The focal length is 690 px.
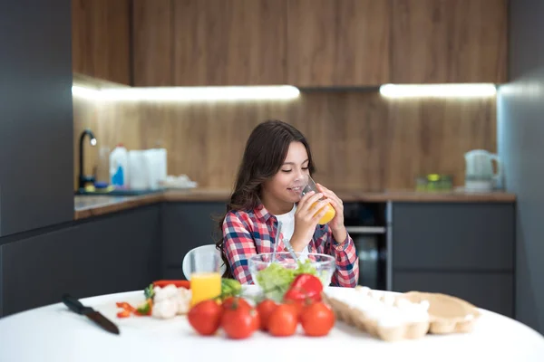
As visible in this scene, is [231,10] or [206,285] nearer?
[206,285]

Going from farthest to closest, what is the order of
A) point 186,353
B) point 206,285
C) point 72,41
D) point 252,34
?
point 252,34
point 72,41
point 206,285
point 186,353

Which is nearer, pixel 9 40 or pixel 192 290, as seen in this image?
pixel 192 290

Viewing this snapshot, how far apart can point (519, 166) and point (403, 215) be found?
0.66 metres

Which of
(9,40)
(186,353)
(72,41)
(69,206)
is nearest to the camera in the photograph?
(186,353)

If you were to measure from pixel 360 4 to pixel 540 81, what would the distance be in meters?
1.18

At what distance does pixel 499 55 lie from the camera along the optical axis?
12.9ft

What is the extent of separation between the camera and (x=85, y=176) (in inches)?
155

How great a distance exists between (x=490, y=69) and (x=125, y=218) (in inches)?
87.0

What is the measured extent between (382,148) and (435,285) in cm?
98

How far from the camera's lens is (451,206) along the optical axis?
3.70 m

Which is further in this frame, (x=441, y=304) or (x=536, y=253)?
(x=536, y=253)

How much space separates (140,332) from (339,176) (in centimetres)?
320

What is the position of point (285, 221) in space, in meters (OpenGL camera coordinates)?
(0.04, -0.13, -2.17)

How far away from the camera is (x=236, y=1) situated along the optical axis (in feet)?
13.3

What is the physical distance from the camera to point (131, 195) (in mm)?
3586

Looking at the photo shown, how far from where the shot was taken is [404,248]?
373cm

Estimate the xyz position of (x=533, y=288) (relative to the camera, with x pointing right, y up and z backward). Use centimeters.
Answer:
(127, -52, -337)

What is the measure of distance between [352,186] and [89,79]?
5.70ft

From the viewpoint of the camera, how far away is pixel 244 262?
1.86 meters

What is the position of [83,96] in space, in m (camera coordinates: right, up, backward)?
(-1.12, 0.50, -4.10)

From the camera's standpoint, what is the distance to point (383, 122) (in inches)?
169

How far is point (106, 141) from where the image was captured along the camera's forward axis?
14.4ft
